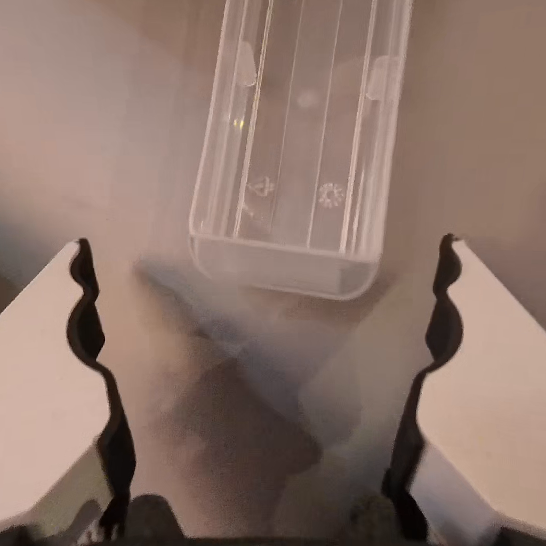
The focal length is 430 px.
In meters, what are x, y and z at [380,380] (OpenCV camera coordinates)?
(0.039, 0.039, 0.158)

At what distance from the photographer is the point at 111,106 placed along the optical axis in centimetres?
17.3

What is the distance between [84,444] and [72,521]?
11 millimetres

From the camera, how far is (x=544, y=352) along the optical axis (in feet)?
0.281

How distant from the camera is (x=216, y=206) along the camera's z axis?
16.0cm

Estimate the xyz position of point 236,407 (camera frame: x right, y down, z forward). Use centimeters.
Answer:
(-1.4, 5.0, 15.9)

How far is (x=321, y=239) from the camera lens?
16.5cm

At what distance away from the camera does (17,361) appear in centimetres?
8.2

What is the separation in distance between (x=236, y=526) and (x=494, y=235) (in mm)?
142

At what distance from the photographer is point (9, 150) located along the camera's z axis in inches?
6.81

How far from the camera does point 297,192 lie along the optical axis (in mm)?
166

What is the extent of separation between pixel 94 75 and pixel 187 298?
99 millimetres

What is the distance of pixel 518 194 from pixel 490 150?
0.019 m

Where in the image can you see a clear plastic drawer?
[307, 74]

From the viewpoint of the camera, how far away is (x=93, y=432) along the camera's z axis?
0.225 ft
